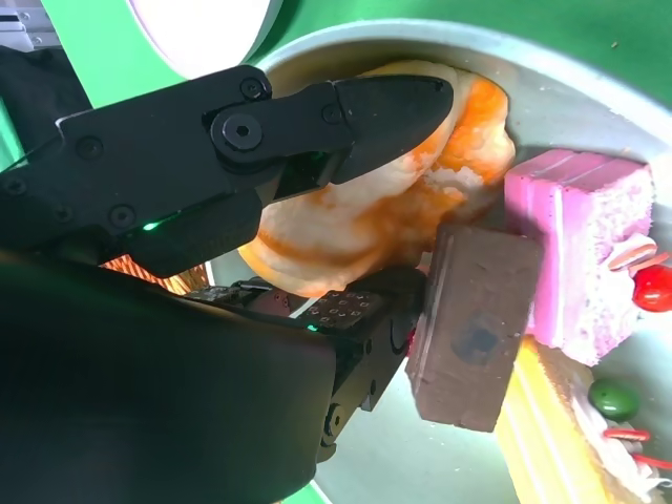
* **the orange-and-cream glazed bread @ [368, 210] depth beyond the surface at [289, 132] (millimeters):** 51
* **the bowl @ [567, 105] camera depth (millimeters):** 120
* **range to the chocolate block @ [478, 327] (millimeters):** 133
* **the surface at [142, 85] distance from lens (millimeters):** 371
